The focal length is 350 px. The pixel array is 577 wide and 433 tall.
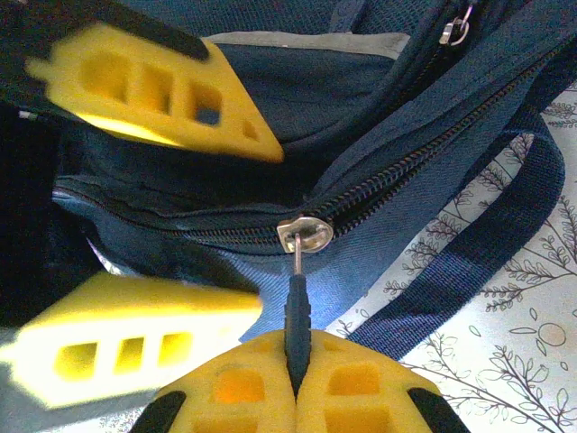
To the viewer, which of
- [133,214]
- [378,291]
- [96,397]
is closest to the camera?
[96,397]

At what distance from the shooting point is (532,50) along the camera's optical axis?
89mm

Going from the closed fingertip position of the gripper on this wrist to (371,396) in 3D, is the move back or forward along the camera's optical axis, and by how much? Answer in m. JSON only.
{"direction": "back", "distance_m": 0.032}

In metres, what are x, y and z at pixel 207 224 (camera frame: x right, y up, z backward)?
(-0.024, -0.002, -0.100)

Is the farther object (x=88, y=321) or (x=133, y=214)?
(x=133, y=214)

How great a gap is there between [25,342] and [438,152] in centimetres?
10.8

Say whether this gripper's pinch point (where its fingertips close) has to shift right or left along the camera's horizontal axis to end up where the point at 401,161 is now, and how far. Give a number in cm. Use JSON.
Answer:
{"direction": "right", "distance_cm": 2.6}

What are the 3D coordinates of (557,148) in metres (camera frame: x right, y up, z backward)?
(0.117, 0.030, -0.152)

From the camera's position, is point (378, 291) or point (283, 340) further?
point (378, 291)

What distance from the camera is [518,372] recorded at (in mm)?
143

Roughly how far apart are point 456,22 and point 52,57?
11.4cm

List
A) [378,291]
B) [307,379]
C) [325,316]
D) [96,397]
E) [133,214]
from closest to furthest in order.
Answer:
[307,379], [96,397], [133,214], [325,316], [378,291]

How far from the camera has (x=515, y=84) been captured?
0.092 metres

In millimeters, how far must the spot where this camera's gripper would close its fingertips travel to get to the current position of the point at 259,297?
26

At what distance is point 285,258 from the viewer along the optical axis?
0.100 meters

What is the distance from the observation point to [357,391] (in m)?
0.072

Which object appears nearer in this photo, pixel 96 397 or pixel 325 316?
pixel 96 397

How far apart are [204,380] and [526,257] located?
0.146 meters

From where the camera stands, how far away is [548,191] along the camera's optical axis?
15.1cm

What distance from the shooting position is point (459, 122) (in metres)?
0.091

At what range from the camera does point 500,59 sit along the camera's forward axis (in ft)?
0.295

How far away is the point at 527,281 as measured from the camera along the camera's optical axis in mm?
149

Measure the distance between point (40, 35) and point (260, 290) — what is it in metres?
0.085

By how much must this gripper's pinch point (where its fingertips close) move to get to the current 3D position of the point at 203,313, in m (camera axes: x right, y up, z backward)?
(-0.026, 0.008, -0.006)

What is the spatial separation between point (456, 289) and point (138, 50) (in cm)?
15.4

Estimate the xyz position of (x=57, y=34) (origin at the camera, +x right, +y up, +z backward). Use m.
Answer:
(-0.050, 0.039, -0.074)
